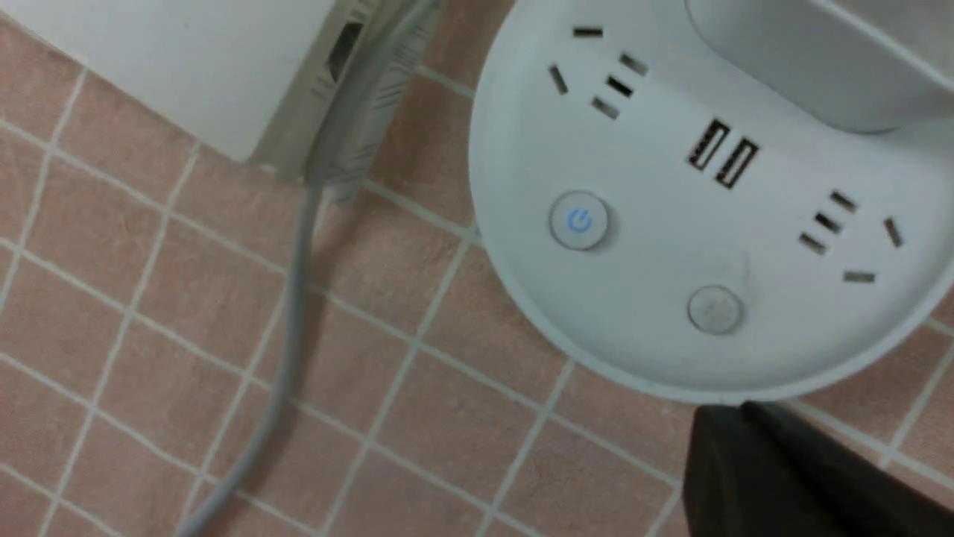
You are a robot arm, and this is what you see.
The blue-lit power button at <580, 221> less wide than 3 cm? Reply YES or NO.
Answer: YES
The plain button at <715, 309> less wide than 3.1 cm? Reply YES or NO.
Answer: YES
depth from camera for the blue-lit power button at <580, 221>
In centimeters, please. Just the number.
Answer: 17.9
